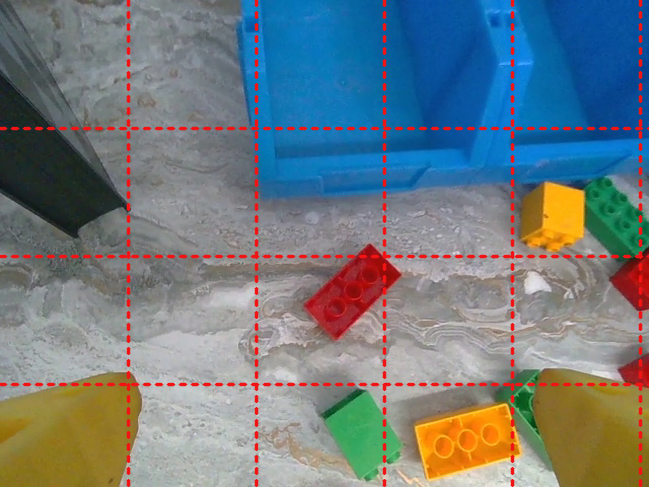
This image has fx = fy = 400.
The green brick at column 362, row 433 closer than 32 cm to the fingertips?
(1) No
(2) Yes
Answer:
(2) Yes
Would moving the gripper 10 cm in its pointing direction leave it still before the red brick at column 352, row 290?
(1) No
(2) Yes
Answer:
(2) Yes
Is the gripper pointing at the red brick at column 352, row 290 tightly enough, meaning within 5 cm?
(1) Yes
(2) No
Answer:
(2) No
